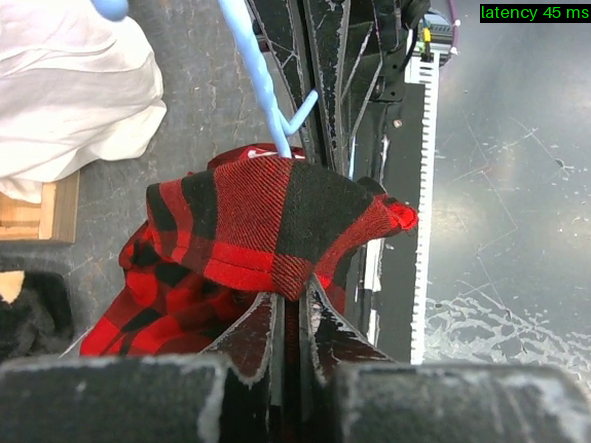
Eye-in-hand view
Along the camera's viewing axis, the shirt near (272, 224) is 116 millimetres out.
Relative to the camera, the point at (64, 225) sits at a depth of 506 millimetres.
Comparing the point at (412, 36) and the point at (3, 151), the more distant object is the point at (412, 36).
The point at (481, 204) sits 524 millimetres from the camera.
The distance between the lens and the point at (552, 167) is 530 millimetres.
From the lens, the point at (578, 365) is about 489 millimetres away.
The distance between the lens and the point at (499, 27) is 564 millimetres.
